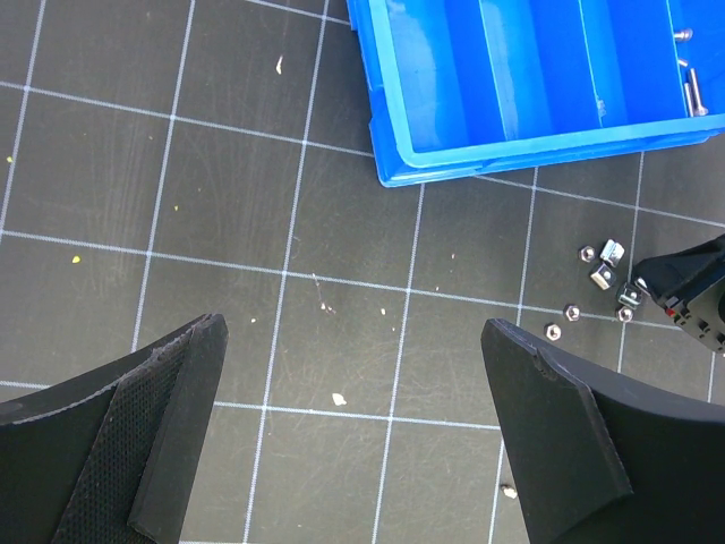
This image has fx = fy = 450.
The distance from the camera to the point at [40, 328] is 32.5 cm.
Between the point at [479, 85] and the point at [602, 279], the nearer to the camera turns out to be the point at [479, 85].
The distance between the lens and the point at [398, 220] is 37.8 cm.
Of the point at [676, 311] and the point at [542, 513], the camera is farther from the point at [676, 311].
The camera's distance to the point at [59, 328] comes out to 32.7 cm.
